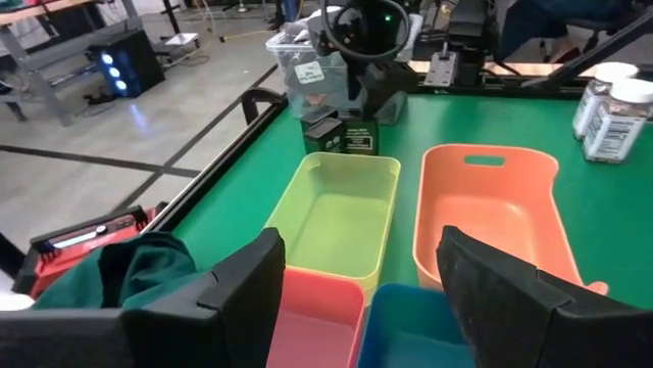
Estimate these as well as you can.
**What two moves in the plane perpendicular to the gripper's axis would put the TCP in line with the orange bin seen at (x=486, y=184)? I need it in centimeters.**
To line the gripper up with the orange bin seen at (x=486, y=184) in its own frame, it should move 18.7 cm right and 8.3 cm down.

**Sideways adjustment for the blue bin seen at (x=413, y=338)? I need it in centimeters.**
From here, 6.8 cm right.

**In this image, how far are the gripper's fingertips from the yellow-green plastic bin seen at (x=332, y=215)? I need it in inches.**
The gap is 13.4 in.

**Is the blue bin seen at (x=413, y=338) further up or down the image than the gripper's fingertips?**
The blue bin seen at (x=413, y=338) is further down in the image.

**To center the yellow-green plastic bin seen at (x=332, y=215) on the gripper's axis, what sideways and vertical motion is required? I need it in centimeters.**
Move the gripper 0.8 cm left and 13.2 cm down.

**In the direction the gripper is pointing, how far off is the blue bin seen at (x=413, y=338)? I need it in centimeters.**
14.5 cm in the pointing direction.

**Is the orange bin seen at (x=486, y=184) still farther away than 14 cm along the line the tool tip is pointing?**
Yes.

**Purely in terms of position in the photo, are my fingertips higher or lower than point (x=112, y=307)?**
The fingertips are higher in the photo.

